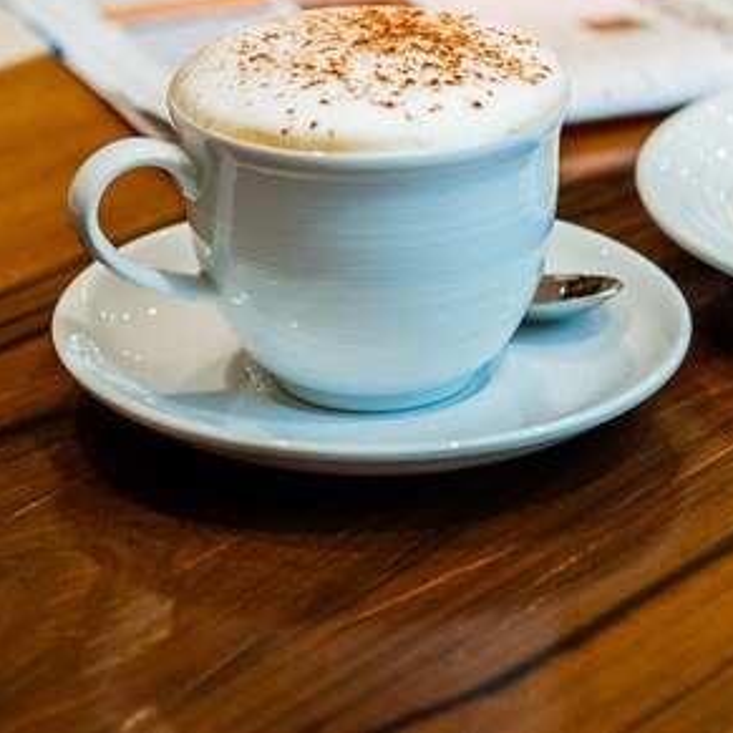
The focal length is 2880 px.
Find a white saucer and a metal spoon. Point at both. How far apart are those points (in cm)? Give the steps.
White saucer: pixel (293, 434), depth ~ 64.7 cm
Metal spoon: pixel (570, 295), depth ~ 70.1 cm
Offset across the image ~ 6.9 cm
Depth offset = 70.1 - 64.7 = 5.4 cm
Straight-line distance = sqrt(offset across the image**2 + depth offset**2) = sqrt(6.9**2 + 5.4**2) = 8.8 cm
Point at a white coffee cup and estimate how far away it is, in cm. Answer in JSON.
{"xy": [351, 253], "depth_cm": 62.9}
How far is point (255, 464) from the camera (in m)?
0.647
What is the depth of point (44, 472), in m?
0.652
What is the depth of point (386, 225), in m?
0.626
